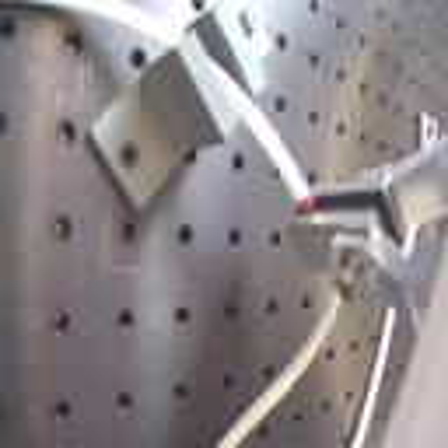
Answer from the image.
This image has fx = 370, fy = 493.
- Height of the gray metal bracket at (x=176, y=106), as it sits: 2.9 centimeters
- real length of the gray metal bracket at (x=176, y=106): 4.3 centimeters
